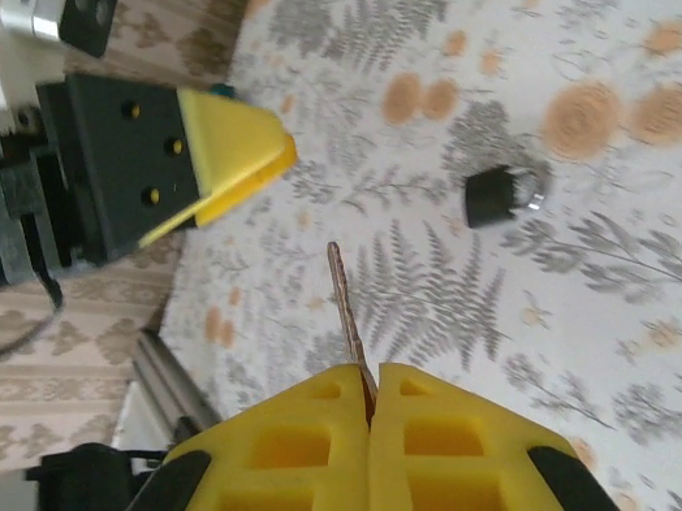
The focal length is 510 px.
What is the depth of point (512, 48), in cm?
30.8
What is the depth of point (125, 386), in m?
0.728
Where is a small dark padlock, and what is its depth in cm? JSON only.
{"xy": [501, 193], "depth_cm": 27.7}
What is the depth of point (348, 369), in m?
0.087
